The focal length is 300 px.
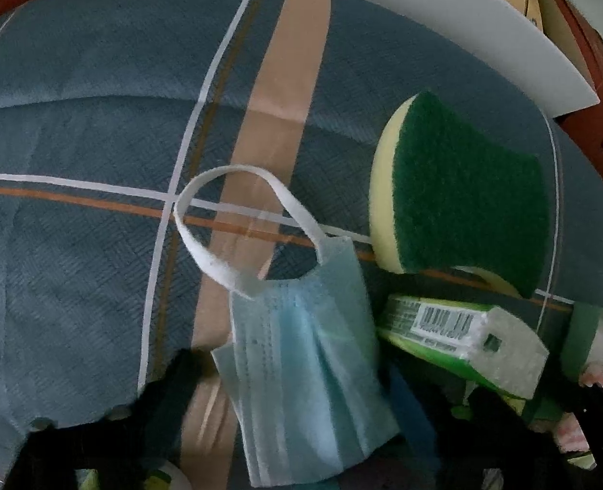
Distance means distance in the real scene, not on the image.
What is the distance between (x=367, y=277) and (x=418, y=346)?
0.04 metres

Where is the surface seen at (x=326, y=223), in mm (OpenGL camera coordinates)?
(10, 9, -122)

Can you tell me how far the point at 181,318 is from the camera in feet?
0.36

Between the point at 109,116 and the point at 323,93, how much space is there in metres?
0.10

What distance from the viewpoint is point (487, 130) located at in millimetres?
145

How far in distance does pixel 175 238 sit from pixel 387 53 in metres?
0.14

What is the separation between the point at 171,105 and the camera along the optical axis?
4.29 inches

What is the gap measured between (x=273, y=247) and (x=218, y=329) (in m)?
0.04

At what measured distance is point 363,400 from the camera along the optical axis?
0.324 ft

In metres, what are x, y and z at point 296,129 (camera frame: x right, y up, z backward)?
(-0.002, 0.050, -0.120)

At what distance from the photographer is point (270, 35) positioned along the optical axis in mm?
119

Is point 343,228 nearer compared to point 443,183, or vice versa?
point 443,183

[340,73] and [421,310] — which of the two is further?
[340,73]

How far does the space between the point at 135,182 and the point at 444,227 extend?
0.12m

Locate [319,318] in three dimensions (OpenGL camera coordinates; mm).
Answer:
(6, -25, -98)

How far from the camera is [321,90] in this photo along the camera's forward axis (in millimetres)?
123

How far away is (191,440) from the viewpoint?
0.11 metres

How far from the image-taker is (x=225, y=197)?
4.48 inches

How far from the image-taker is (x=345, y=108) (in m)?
0.12

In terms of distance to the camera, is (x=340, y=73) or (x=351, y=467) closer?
(x=351, y=467)

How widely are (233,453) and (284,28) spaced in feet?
0.70
